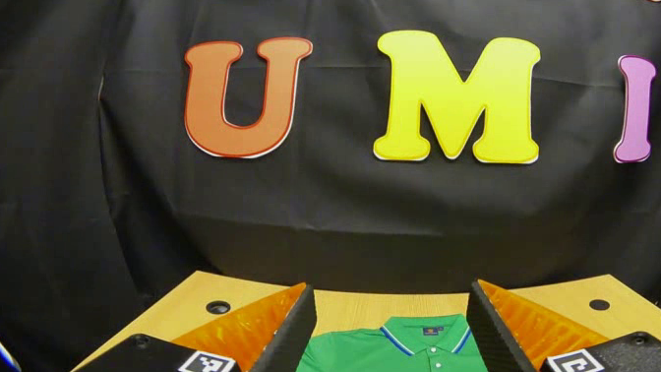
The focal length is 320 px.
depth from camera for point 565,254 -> roughly 56.2 centimeters
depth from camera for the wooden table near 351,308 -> roughly 58.9 centimeters
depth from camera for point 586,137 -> roughly 49.5 centimeters
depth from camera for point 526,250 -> roughly 57.5 centimeters
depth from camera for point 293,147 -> roughly 61.2 centimeters
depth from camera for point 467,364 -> roughly 37.9 centimeters
